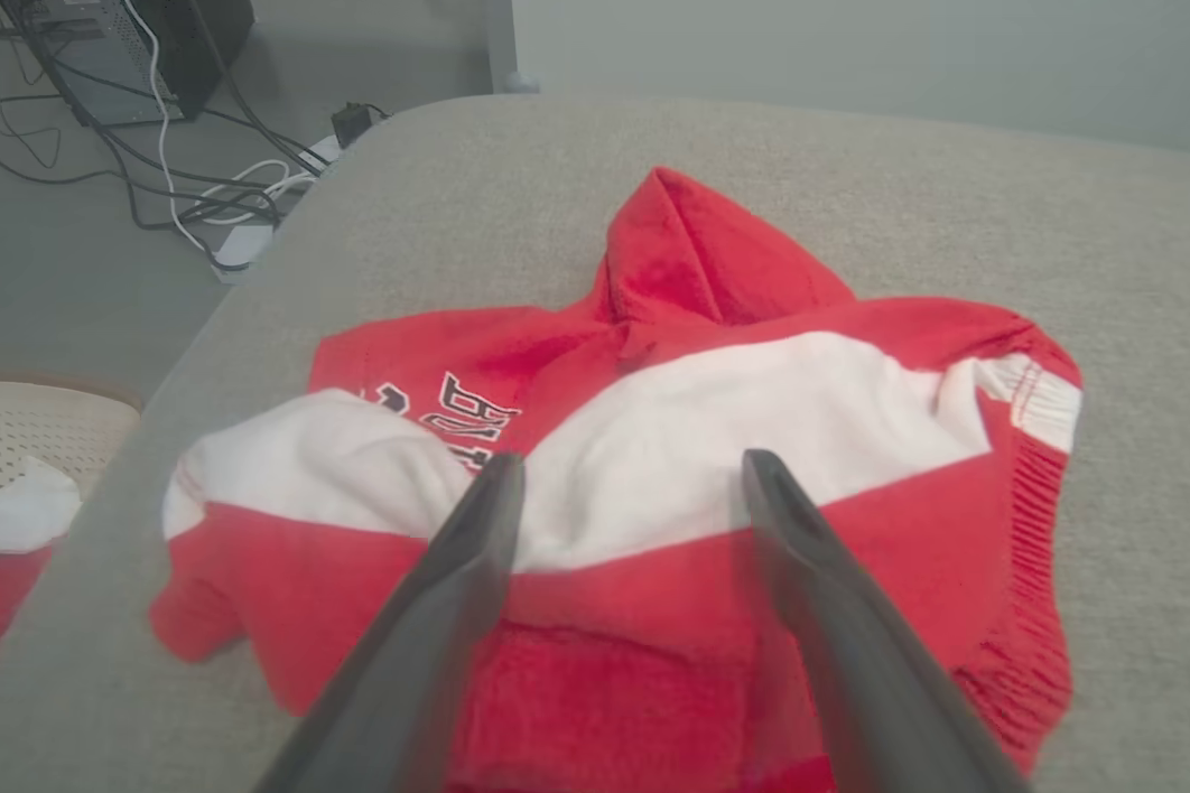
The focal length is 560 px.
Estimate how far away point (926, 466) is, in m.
0.107
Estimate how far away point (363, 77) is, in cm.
119.1
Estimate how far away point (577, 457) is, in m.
0.101
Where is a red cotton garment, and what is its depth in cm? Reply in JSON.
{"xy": [719, 354], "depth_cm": 11.7}
